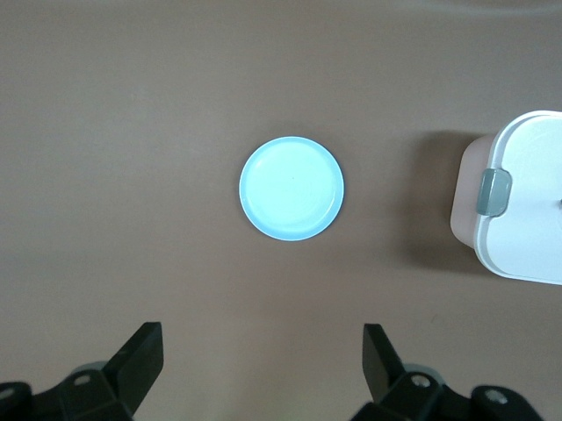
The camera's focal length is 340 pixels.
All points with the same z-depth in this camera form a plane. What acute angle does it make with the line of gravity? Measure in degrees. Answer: 83 deg.
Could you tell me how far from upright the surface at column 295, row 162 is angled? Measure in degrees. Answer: 87 deg.
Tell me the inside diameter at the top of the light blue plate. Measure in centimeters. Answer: 16.7 cm.
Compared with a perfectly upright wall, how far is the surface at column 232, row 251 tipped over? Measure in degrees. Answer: 90 deg.
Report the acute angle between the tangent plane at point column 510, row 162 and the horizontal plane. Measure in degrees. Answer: 1 deg.
